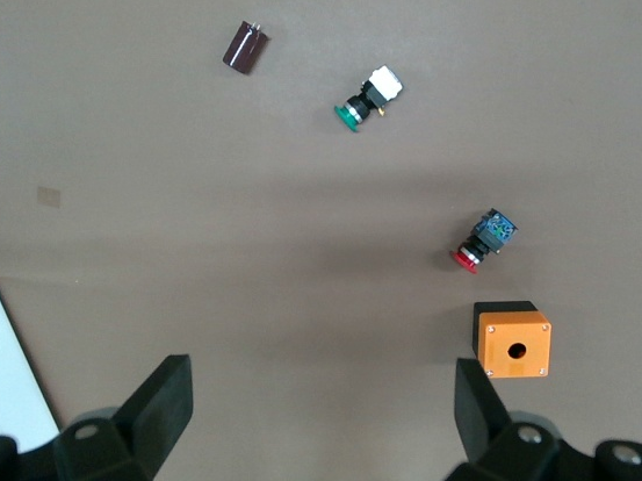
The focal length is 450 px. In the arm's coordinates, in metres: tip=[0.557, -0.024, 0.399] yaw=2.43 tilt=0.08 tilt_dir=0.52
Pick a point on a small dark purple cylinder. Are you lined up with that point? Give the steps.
Small dark purple cylinder: pixel (250, 40)
Spot straight below the gripper: (353, 191)
Offset right in the picture ~ -0.113 m
Offset up in the picture ~ 0.176 m
Picture right, in the arm's axes = (cos(yaw), sin(yaw)) = (cos(2.43), sin(2.43)) = (-0.757, 0.653)
Picture up, in the arm's axes = (-sin(yaw), cos(yaw)) = (-0.653, -0.757)
Move = offset right * picture right + offset up * picture up = -0.113 * (-0.757, 0.653) + 0.176 * (-0.653, -0.757) = (-0.029, -0.207) m
New position = tip + move = (0.557, -0.024) + (-0.029, -0.207) = (0.528, -0.231) m
Length of the move = sqrt((-0.029)**2 + (-0.207)**2) = 0.209 m
Lined up (within 0.02 m)? 0.209 >= 0.02, so no
